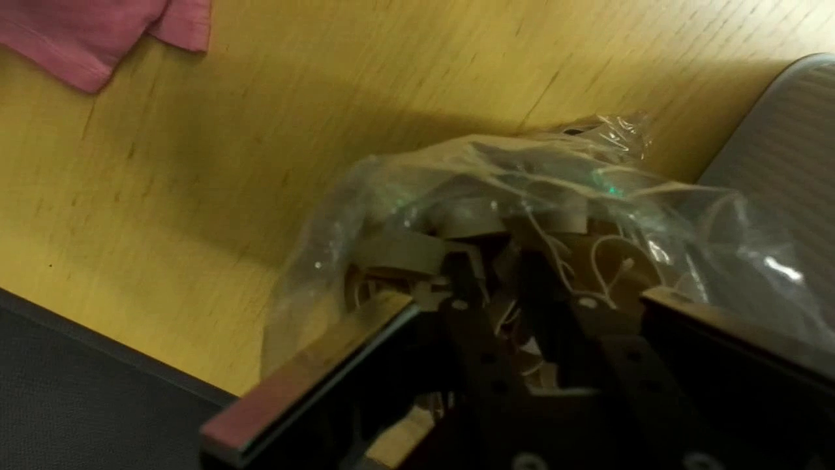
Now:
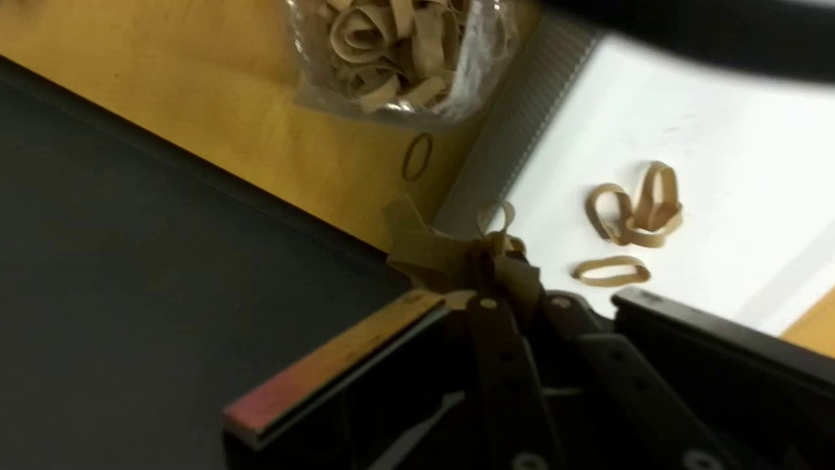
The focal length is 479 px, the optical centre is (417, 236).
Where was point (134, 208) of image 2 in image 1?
[64, 425]
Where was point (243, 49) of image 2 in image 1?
[221, 238]
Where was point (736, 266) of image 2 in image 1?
out of view
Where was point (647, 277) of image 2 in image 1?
out of view
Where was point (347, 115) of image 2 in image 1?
hidden
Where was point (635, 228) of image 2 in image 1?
out of view
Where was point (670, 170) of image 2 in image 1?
out of view
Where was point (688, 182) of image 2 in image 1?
out of view
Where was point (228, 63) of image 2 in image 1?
[199, 254]
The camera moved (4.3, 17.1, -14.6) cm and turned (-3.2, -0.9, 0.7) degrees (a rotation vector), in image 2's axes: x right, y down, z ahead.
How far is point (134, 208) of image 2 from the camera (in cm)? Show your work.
Same point in image 1: (64, 425)
Lens distortion: small
Corrected for the turn = (64, 425) rotated by (3.2, 0.9, -0.7) degrees = (84, 397)
Parallax in y = 397 - 208 = 189 px
Pixels from centre = 397 - 236 = 161 px
Depth = (focal length * move down - pixels from centre * move ahead) / parallax = (479 * 17.1 - 161 * (-14.6)) / 189 = (8190.9 - (-2350.6)) / 189 = 10541.5 / 189 = 55.8 cm
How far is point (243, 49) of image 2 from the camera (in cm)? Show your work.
Same point in image 1: (221, 238)
Lens distortion: small
Corrected for the turn = (221, 238) rotated by (3.2, 0.9, -0.7) degrees = (229, 214)
Parallax in y = 214 - 49 = 165 px
Pixels from centre = 214 - 236 = -22 px
Depth = (focal length * move down - pixels from centre * move ahead) / parallax = (479 * 17.1 - (-22) * (-14.6)) / 165 = (8190.9 - 321.2) / 165 = 7869.7 / 165 = 47.7 cm
